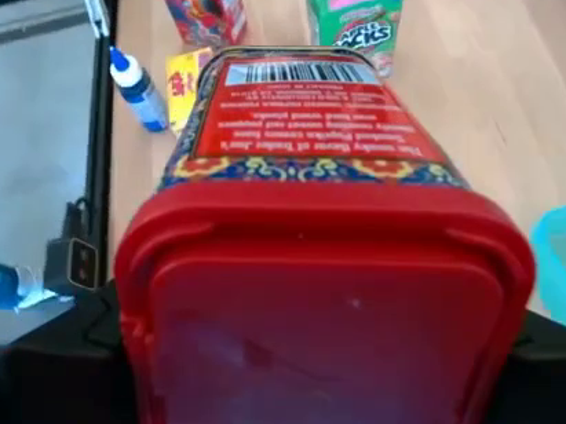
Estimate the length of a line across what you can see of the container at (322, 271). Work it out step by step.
Physical span ~ 4.2 cm
Edges: (122, 240), (522, 237)
Span in pixels = sqrt((522 - 122)**2 + (240 - 237)**2) = 400 px
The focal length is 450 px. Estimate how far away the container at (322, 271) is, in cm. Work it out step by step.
Depth = focal length * physical span / span in pixels = 450 * 4.2 / 400 = 4.7 cm
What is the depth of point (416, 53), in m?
0.480
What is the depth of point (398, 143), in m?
0.060
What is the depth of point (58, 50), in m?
1.813
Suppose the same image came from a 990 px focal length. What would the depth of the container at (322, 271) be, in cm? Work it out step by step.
Depth = focal length * physical span / span in pixels = 990 * 4.2 / 400 = 10.4 cm
